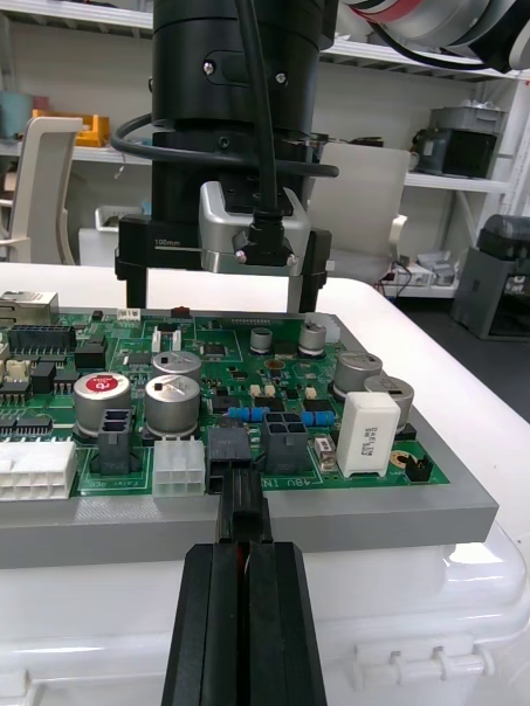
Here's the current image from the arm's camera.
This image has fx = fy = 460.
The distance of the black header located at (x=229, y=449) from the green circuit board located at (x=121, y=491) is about three centimetres.
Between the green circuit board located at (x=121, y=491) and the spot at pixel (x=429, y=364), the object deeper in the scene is the spot at pixel (x=429, y=364).
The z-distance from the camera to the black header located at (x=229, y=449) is thirteen centimetres.
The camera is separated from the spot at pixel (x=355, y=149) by two hundred twenty-two centimetres.
